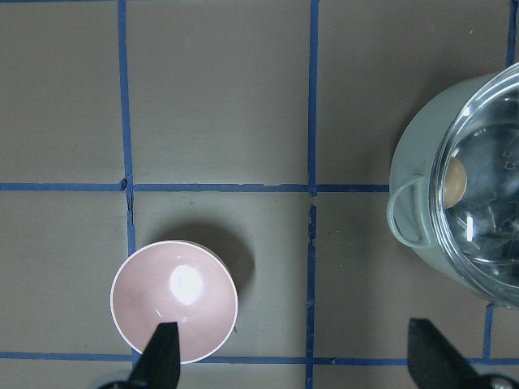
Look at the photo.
Counting only the direction the gripper points, the egg is ahead of the jaw tips by 256 millimetres.
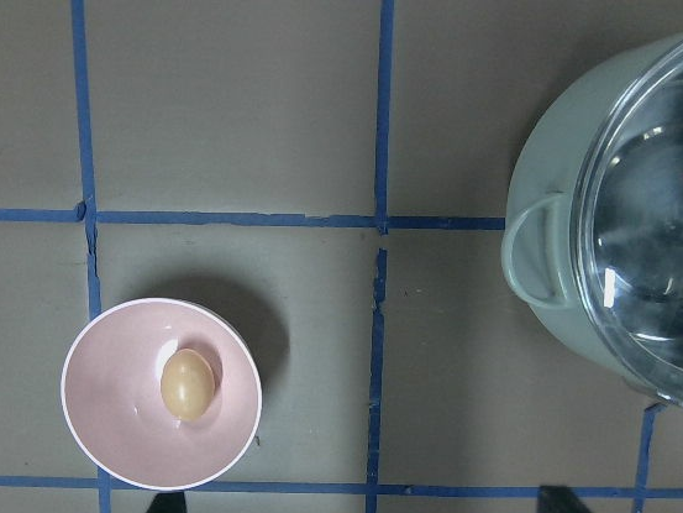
Counting only the direction the gripper points, the pink bowl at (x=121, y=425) is ahead of the jaw tips by 299 millimetres.
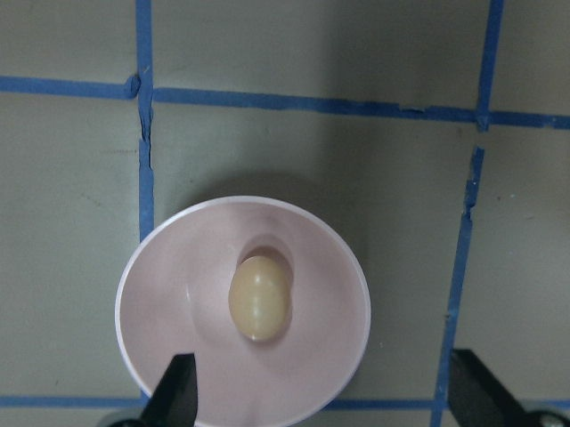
Counting only the direction the gripper points, the egg is ahead of the jaw tips by 114 millimetres.
